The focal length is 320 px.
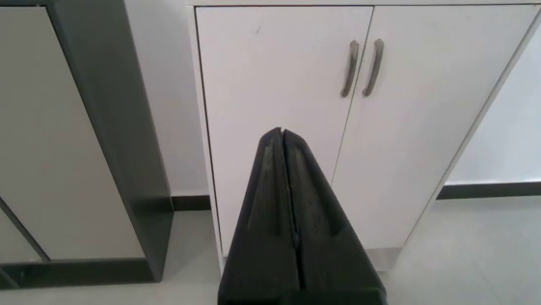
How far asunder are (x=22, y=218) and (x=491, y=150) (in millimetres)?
1329

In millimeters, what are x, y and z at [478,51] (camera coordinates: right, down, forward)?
(309, -150, 493)

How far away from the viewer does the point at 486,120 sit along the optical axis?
98.4 cm

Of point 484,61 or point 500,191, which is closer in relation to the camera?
point 484,61

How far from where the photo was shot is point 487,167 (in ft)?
3.734

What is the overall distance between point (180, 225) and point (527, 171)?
47.86 inches

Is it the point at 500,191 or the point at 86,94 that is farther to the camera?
the point at 500,191

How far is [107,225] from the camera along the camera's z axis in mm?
697

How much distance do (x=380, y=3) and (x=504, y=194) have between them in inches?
42.85

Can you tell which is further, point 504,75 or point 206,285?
point 206,285

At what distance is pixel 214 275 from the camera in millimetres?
931

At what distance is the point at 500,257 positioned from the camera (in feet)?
3.320

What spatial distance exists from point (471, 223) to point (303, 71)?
36.47 inches

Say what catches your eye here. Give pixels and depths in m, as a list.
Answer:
- cabinet (364, 111): 0.551 m

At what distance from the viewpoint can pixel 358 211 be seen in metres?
0.738

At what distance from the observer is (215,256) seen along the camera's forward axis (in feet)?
3.192

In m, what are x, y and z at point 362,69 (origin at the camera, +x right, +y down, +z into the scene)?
(0.138, -0.126, 0.498)

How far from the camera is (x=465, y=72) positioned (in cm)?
51.5
